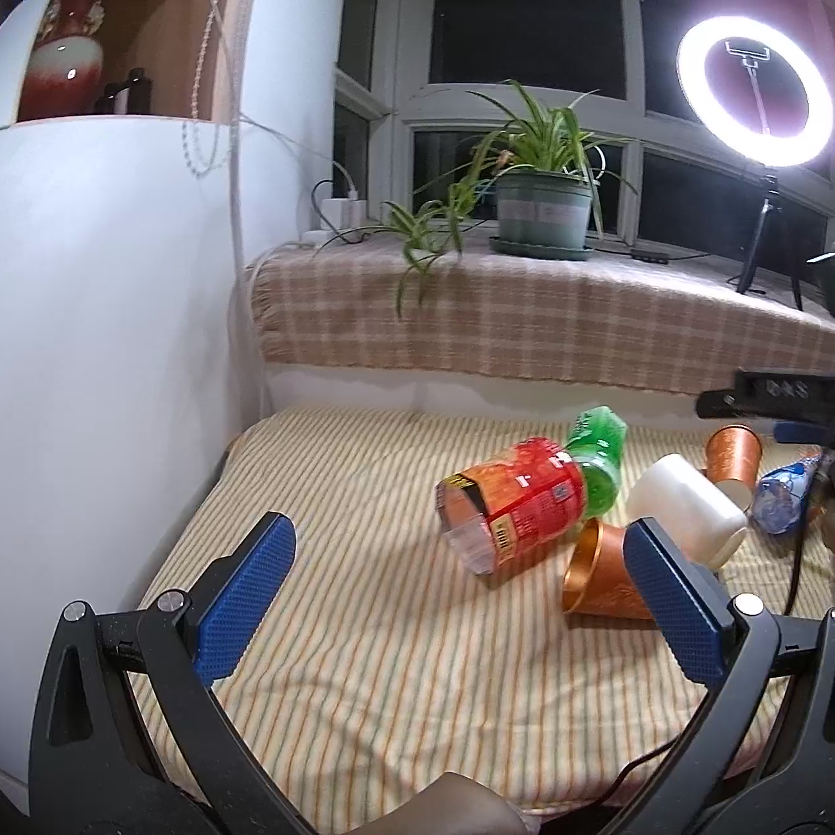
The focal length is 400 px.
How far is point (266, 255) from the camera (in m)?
0.46
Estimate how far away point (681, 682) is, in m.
0.19
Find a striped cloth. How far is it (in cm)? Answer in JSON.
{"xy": [613, 320], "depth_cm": 42.1}
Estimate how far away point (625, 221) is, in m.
1.02
